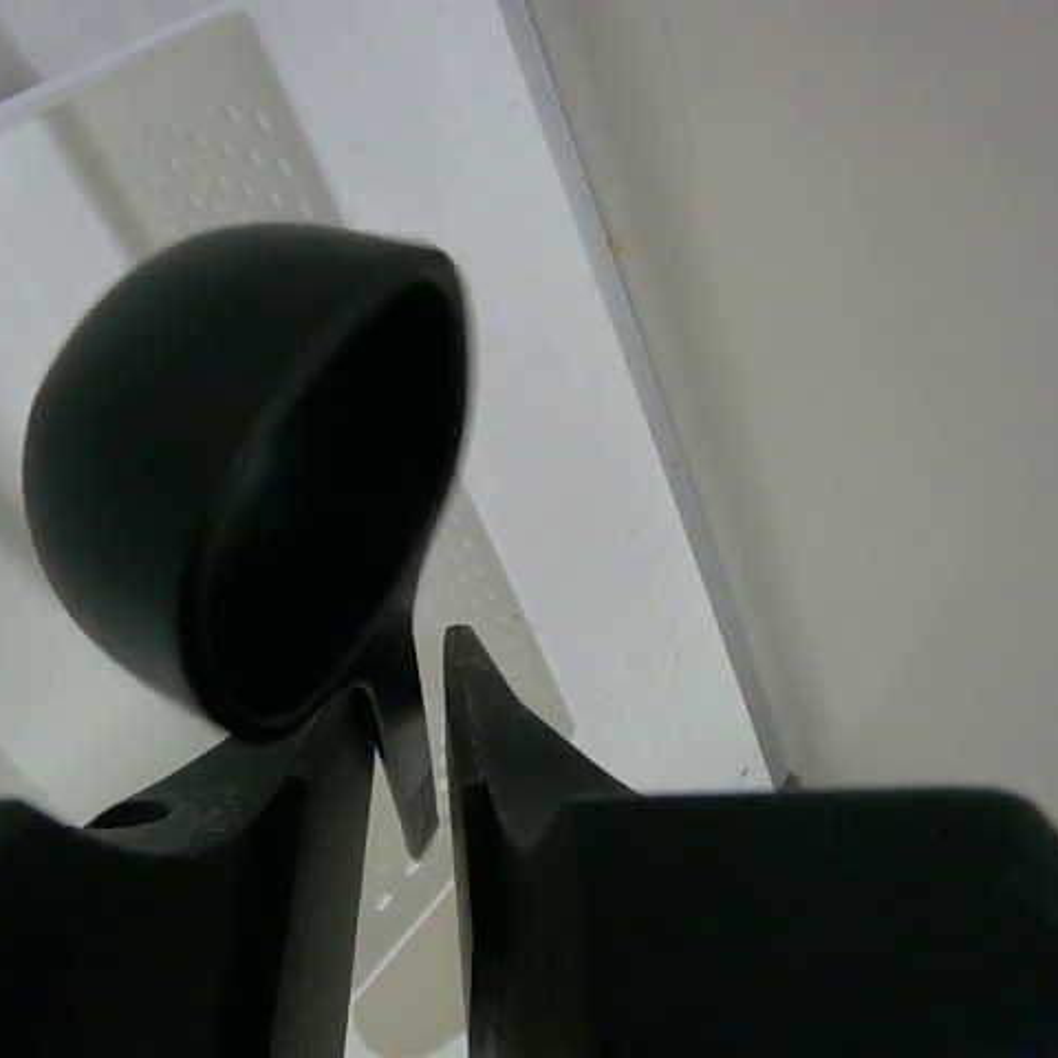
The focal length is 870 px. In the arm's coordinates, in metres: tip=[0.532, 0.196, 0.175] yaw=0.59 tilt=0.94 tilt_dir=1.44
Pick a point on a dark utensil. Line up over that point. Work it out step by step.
Dark utensil: at (247, 419)
Where the gripper would land: (102, 528)
Offset right in the image: about -0.044 m, ignoring height (the point only appears right of the landing spot because of the viewpoint)
Offset up in the image: about 0.043 m
Image right, in the arm's axes = (cos(yaw), sin(yaw)) = (cos(0.59), sin(0.59)) = (0.831, 0.556)
Image up, in the arm's axes = (-sin(yaw), cos(yaw)) = (-0.556, 0.831)
Move = offset right * image right + offset up * image up = -0.044 * (0.831, 0.556) + 0.043 * (-0.556, 0.831) = (-0.060, 0.011) m
Goal = tip + move = (0.532, 0.196) + (-0.060, 0.011) = (0.472, 0.207) m
Distance to move = sqrt((-0.060)^2 + 0.011^2) = 0.061 m
Lined up before the move (within 0.02 m)? 0.061 >= 0.02, so no
